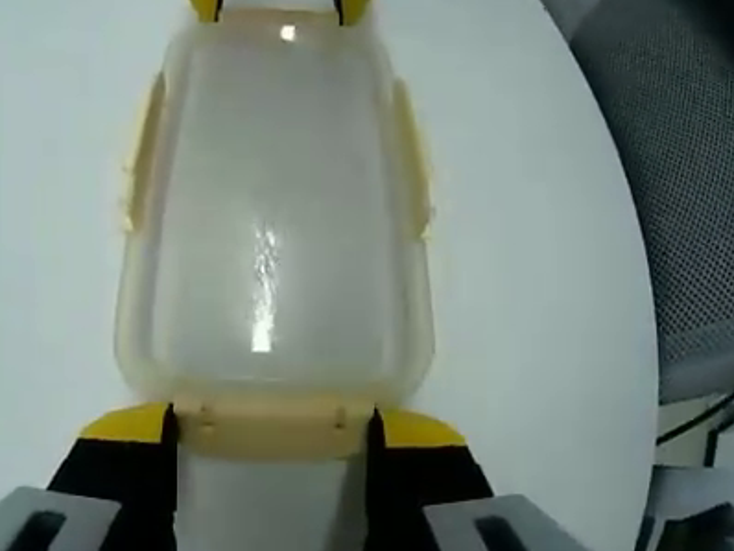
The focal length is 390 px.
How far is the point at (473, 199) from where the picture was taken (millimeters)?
~167 mm
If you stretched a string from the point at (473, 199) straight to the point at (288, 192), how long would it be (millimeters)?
~81 mm
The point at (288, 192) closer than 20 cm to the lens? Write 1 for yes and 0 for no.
1
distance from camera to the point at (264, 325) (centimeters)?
~13.1 cm
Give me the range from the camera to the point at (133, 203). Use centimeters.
~12.8 cm
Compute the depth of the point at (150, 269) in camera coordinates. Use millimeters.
~126 mm
